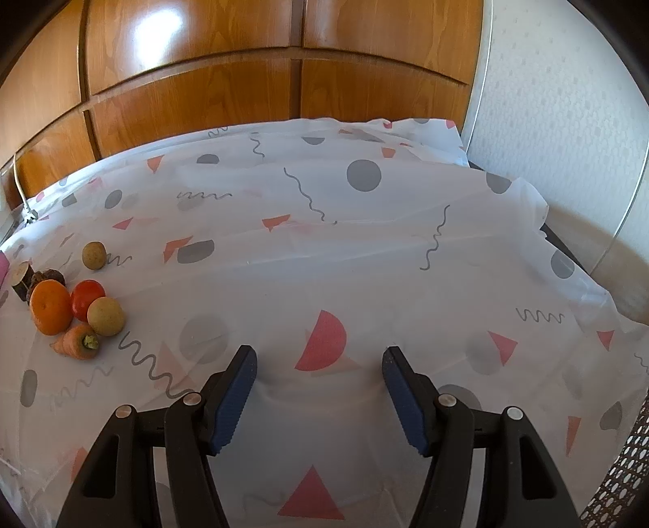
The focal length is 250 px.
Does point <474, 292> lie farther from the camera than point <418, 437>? yes
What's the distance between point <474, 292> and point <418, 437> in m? 0.134 meters
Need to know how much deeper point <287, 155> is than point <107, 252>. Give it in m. 0.098 meters
